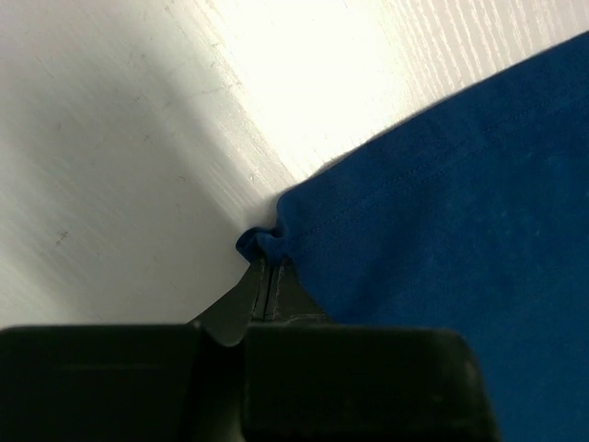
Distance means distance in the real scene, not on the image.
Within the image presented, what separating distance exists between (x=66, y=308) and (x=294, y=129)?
0.115 m

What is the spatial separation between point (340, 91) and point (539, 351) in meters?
0.180

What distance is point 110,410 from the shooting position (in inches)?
1.18

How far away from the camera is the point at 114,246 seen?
139mm

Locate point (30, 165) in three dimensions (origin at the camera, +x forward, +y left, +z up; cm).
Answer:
(12.3, 8.8, 2.0)

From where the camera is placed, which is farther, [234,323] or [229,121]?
[229,121]

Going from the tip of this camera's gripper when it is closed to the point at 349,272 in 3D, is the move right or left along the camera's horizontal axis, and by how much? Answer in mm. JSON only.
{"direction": "right", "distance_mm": 32}

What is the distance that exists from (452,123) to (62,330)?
0.152 m

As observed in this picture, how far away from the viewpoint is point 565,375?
0.679 feet

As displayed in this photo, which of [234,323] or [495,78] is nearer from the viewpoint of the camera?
[234,323]

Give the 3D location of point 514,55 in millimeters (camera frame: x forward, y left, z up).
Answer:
(144, -92, 68)

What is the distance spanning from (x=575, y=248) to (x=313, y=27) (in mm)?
164

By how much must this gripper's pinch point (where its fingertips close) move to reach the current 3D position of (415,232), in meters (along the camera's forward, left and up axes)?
(0.007, -0.061, 0.013)

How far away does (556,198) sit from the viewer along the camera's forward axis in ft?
0.542

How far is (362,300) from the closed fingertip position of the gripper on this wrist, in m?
0.044

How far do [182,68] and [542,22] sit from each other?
14.0cm

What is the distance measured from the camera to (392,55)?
134 millimetres

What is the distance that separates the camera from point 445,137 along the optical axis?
0.486ft

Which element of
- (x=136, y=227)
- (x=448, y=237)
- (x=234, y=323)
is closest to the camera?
(x=234, y=323)

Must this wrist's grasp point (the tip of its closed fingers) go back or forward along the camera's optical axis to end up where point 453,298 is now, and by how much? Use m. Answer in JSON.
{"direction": "forward", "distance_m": 0.023}

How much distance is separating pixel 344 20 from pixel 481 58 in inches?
2.32

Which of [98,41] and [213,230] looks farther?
[213,230]

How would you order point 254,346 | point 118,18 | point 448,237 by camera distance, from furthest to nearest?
point 448,237
point 118,18
point 254,346

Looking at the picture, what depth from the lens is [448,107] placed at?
0.475 feet

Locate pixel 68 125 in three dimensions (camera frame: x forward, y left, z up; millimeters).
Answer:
(121, 74, 33)

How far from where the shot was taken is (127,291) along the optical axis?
14.6cm

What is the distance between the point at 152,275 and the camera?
0.478ft
